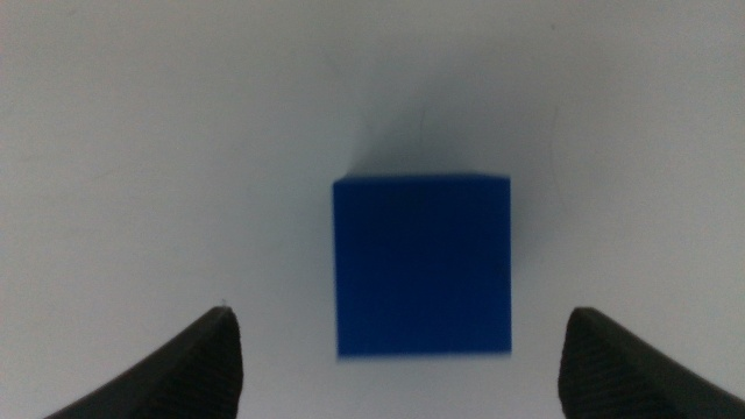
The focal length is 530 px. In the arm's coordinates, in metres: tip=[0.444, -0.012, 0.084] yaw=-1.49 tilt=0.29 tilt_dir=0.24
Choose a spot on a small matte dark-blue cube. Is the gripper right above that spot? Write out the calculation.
Small matte dark-blue cube: at (420, 225)
Spot straight below the gripper: (401, 315)
Offset right in the image ≈ 0.005 m
Offset up in the image ≈ 0.025 m
Image right, in the arm's axes = (cos(yaw), sin(yaw)) = (cos(-1.49), sin(-1.49)) = (0.081, -0.997)
Image up, in the arm's axes = (-sin(yaw), cos(yaw)) = (0.997, 0.081)
Move = offset right · image right + offset up · image up = 0.005 · (0.081, -0.997) + 0.025 · (0.997, 0.081) = (0.025, -0.003) m
Goal = tip + move = (0.444, -0.012) + (0.025, -0.003) = (0.469, -0.015) m
Length of the move = √(0.025² + (-0.003)²) = 0.025 m
Lined up (within 0.02 m)? 0.025 ≥ 0.02, so no
